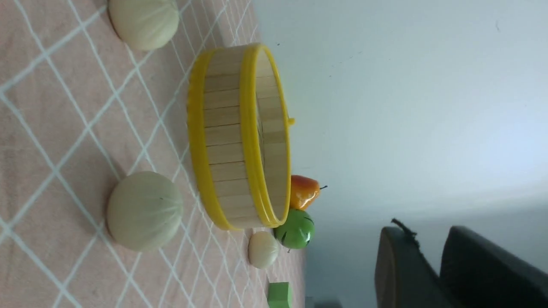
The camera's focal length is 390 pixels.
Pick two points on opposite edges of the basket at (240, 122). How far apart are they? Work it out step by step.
Actual size ≈ 20.2 cm
Opposite edges: (236, 46), (246, 227)
Apparent size = √((246 − 236)² + (227 − 46)²) = 181 px
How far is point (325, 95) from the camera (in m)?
0.855
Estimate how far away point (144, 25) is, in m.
0.280
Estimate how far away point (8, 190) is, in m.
0.184
